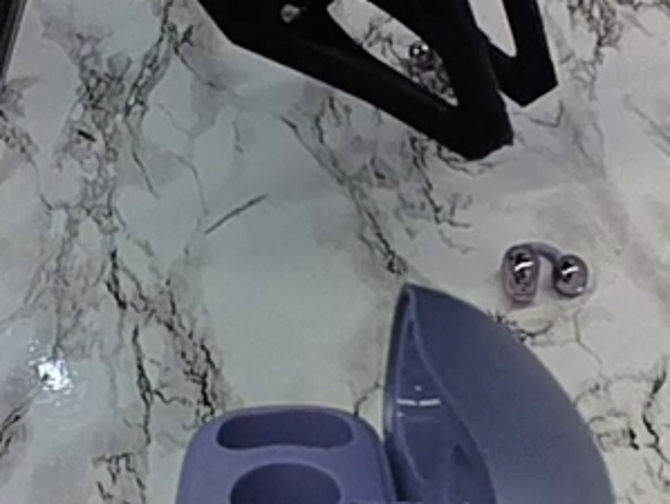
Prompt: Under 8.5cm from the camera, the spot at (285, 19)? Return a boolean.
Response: False

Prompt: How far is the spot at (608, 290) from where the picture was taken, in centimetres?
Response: 25.4cm or so.

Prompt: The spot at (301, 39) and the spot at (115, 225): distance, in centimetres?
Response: approx 13.9cm

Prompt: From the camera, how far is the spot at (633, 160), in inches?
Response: The spot at (633, 160) sits about 11.3in away.

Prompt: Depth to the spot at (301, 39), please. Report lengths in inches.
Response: The spot at (301, 39) sits about 7.9in away.

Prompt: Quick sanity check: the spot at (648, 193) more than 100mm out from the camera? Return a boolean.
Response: True

